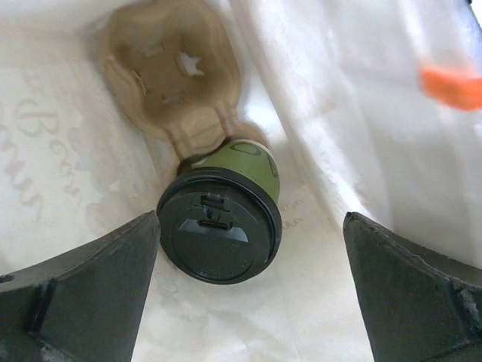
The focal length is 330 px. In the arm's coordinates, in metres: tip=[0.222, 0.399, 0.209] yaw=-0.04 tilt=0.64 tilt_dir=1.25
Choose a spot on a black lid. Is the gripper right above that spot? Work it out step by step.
Black lid: at (219, 215)
Going straight down, the gripper lands at: (233, 184)
Error right in the picture ≈ -0.008 m
Error up in the picture ≈ -0.020 m
Picture right, in the arm's axes = (cos(yaw), sin(yaw)) = (cos(-0.04), sin(-0.04)) = (0.999, -0.040)
Picture up, in the arm's axes = (-sin(yaw), cos(yaw)) = (0.040, 0.999)
Move = error right * picture right + error up * picture up = -0.008 * (0.999, -0.040) + (-0.020) * (0.040, 0.999) = (-0.009, -0.020) m
Target = tip + move = (0.222, 0.399) + (-0.009, -0.020) = (0.213, 0.379) m
Distance to move = sqrt((-0.009)^2 + (-0.020)^2) = 0.022 m
Lined up (within 0.02 m)? 0.022 >= 0.02, so no
